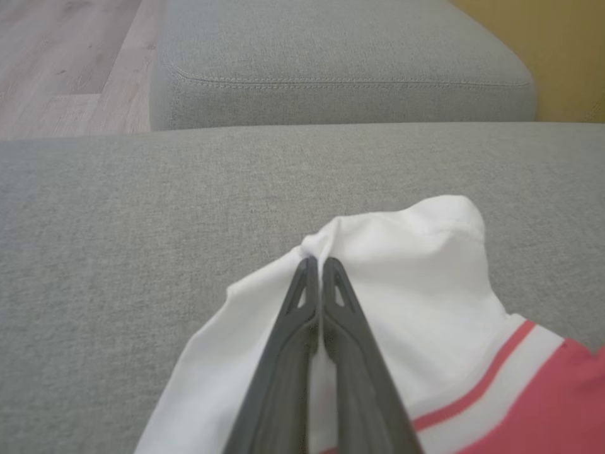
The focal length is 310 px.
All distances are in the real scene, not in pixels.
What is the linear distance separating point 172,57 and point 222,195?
291mm

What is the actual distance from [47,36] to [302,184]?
1.512 metres

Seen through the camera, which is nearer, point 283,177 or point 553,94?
point 283,177

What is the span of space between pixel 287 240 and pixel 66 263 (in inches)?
3.92

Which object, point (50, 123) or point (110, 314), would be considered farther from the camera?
point (50, 123)

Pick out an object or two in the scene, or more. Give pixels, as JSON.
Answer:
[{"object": "white sleeve", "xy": [414, 263]}]

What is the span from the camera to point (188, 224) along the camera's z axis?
158 millimetres

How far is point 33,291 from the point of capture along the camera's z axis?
0.429 ft

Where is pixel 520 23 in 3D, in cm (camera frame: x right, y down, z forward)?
(37.6, -35.4, 51.1)

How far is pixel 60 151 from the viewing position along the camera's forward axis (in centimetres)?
20.1

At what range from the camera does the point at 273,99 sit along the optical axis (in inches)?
14.17

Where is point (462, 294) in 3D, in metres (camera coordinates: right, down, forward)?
(0.065, 0.027, 0.120)

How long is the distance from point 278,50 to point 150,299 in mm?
339

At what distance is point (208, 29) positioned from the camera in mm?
389

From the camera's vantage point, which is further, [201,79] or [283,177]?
[201,79]

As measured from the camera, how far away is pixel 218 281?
0.445ft

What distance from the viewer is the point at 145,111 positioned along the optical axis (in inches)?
34.51

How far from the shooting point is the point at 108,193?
0.173m
